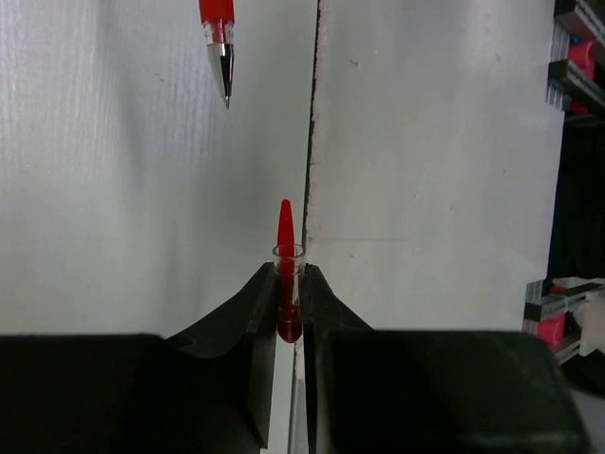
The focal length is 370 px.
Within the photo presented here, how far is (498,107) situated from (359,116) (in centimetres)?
29.4

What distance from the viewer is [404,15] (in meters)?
0.380

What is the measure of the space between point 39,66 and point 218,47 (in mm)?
151

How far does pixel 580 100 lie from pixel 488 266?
43.4cm

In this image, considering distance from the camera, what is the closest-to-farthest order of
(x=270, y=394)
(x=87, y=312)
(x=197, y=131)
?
(x=270, y=394), (x=87, y=312), (x=197, y=131)

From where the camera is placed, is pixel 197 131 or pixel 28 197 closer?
pixel 28 197

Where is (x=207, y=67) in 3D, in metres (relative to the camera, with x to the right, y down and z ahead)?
(-0.066, -0.111, 0.259)

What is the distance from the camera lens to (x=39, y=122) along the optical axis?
0.667 ft

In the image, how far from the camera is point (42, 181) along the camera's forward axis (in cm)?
20.6

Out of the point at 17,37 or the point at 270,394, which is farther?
the point at 17,37

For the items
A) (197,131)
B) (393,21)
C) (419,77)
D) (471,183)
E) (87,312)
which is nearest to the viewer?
(87,312)

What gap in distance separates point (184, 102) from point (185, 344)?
216mm

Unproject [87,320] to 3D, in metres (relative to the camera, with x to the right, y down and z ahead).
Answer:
(-0.131, 0.057, 0.227)

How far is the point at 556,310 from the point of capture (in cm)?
69.9

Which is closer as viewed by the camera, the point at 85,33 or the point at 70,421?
the point at 70,421

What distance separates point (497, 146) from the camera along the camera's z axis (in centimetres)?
53.6

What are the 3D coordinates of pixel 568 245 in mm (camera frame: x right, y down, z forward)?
(591, 41, 815)

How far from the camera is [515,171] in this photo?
1.905ft

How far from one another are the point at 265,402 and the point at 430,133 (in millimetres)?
391

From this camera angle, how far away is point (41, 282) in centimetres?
21.0

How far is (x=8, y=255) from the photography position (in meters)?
0.200

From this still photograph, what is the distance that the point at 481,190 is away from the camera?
20.32 inches
